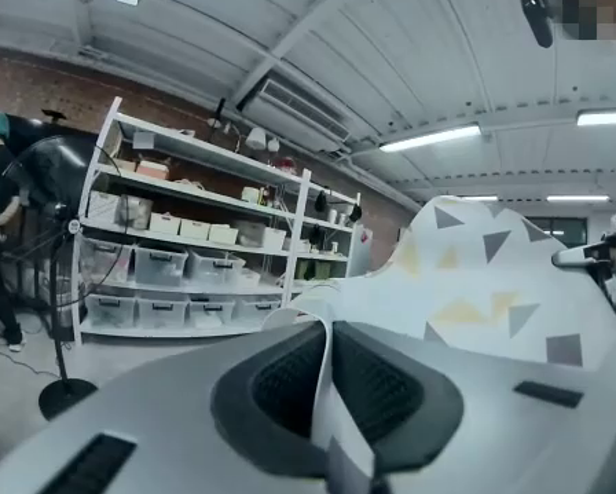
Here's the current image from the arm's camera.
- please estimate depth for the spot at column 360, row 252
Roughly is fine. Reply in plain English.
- In this image, the depth of the spot at column 360, row 252 is roughly 10 feet.
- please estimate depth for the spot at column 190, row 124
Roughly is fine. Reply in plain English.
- In this image, the depth of the spot at column 190, row 124 is roughly 7 feet.
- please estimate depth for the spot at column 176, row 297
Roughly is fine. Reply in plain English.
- In this image, the depth of the spot at column 176, row 297 is roughly 6 feet.
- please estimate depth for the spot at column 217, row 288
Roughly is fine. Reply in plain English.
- In this image, the depth of the spot at column 217, row 288 is roughly 6 feet.
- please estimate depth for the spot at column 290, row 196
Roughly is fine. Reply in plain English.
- In this image, the depth of the spot at column 290, row 196 is roughly 10 feet.
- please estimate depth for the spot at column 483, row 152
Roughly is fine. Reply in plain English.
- In this image, the depth of the spot at column 483, row 152 is roughly 8 feet.
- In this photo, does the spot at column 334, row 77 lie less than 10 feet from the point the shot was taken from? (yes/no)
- Yes
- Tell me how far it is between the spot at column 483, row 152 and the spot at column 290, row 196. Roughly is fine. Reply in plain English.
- A string stretched from the spot at column 483, row 152 to the spot at column 290, row 196 would measure 10 feet.
